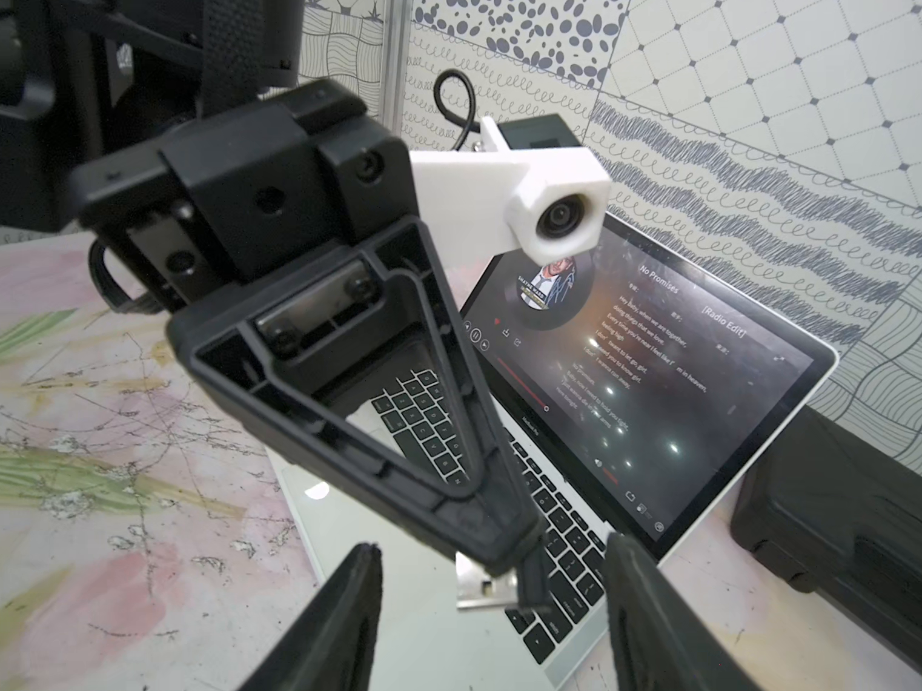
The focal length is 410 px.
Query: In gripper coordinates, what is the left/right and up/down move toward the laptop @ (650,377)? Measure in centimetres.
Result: Shift 13.5 centimetres right and 10.3 centimetres down.
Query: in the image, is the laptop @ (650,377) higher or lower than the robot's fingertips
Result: In the image, the laptop @ (650,377) appears higher than the robot's fingertips.
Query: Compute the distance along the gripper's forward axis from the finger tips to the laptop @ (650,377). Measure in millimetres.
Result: Looks like 232 millimetres.
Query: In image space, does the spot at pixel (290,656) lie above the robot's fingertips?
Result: No.
